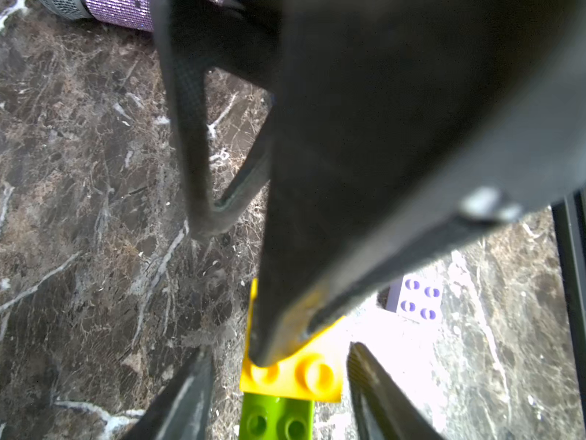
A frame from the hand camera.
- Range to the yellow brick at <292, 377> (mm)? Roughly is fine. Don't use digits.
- seventy-five millimetres
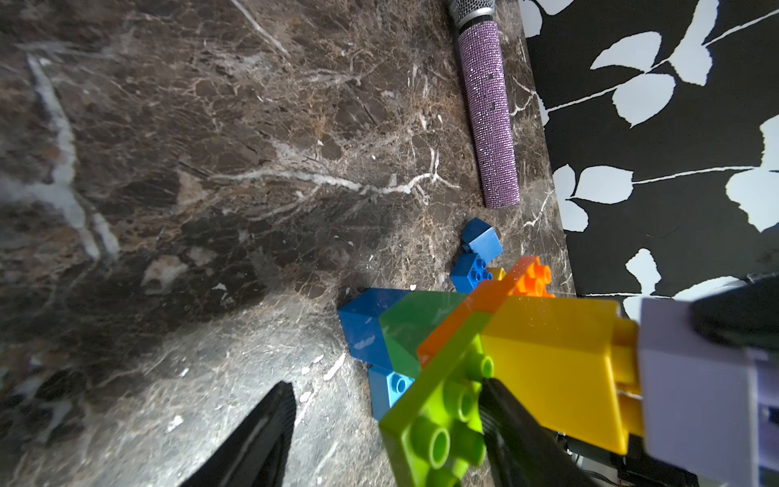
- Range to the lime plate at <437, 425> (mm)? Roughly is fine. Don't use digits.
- seventy-four millimetres
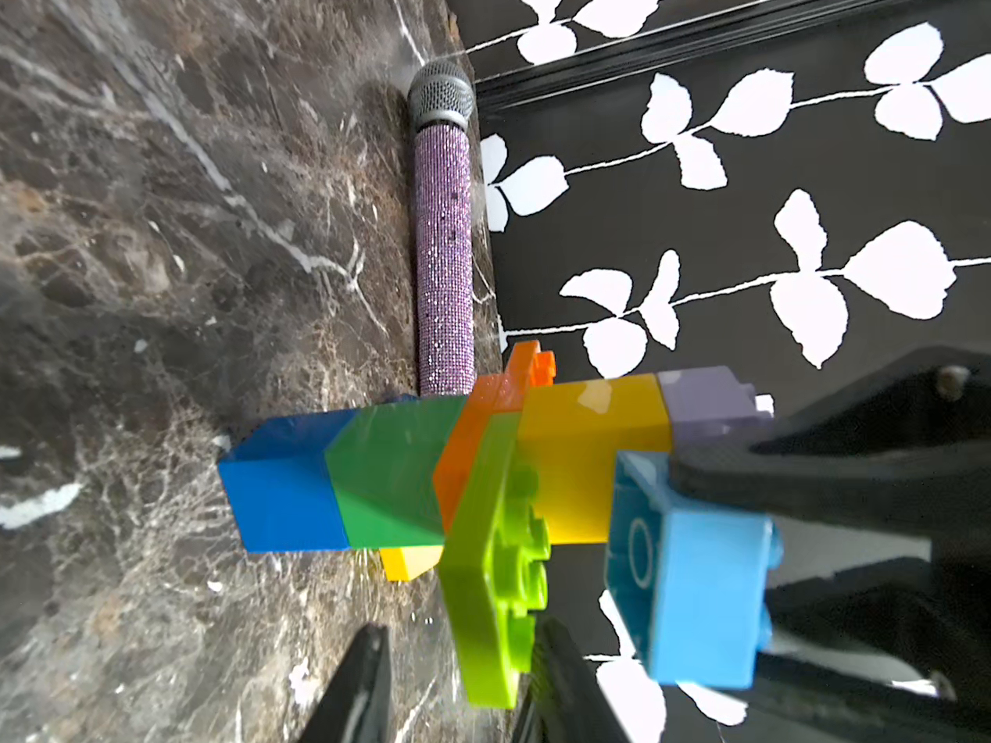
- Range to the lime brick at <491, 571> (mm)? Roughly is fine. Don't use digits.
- one hundred six millimetres
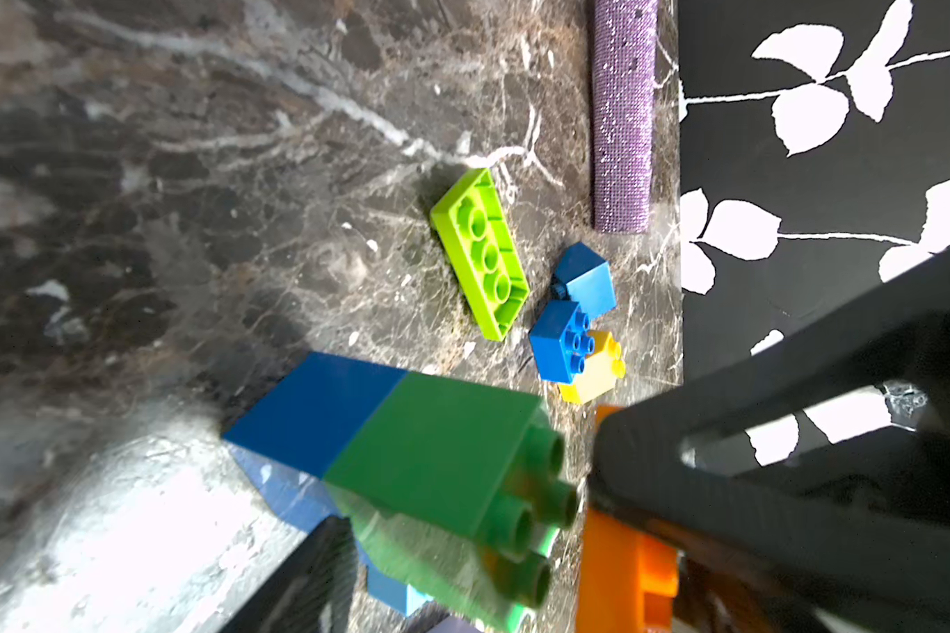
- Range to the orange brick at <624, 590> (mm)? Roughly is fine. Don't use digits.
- seventy millimetres
